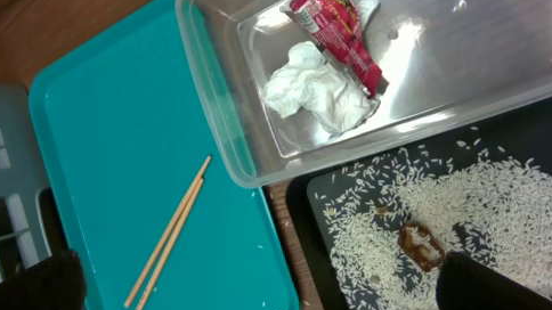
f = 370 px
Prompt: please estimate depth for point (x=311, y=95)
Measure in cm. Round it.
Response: Estimated at 33 centimeters.

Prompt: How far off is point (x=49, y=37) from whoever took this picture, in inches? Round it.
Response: That's 20 inches.

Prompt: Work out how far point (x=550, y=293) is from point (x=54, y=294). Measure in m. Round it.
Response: Roughly 0.38 meters in a straight line.

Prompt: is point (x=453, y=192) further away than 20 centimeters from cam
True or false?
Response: True

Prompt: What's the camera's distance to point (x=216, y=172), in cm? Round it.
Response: That's 43 centimeters.

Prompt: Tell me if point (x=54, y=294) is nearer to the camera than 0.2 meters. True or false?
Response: True

